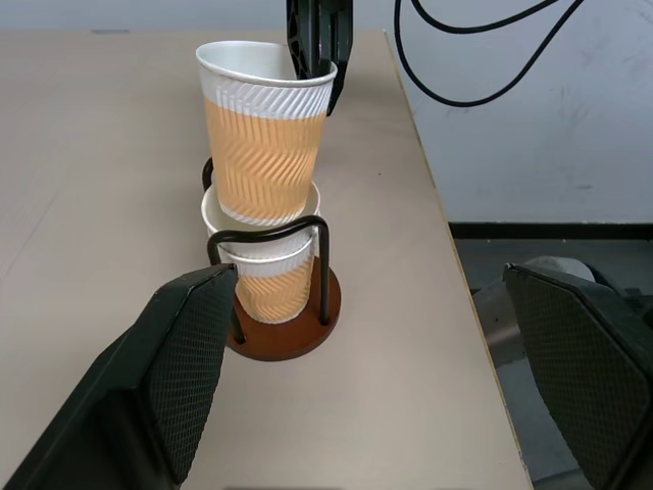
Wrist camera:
What distance separates the top cup at (264, 133) from the camera? In cm, please. Use a full sentence. The image puts the top cup at (264, 133) at a depth of 19.4 centimetres.
Distance of the cups at (266, 275) relative to the top cup at (264, 133)? In cm, please. Use a full sentence. The top cup at (264, 133) and the cups at (266, 275) are 8.9 centimetres apart.
what depth is the cups at (266, 275) at
In cm, please. Use a full sentence. The z-distance from the camera to the cups at (266, 275) is 24.5 centimetres.
Report the depth value at pixel (478, 404). In cm, please. Use a full sentence. Looking through the camera, pixel (478, 404) is about 27.6 centimetres away.
Can you tell how far pixel (565, 383) is from the camera? In cm, please. Use a full sentence. The scene depth at pixel (565, 383) is 7.7 centimetres.
what depth is pixel (251, 95) at
In cm, please. Use a full sentence. Pixel (251, 95) is at a depth of 18.1 centimetres.
Is pixel (185, 371) nearer to the camera than pixel (452, 295), or the other way round? Use a full sentence. Checking pixel (452, 295) against pixel (185, 371), the one with less depth is pixel (185, 371).
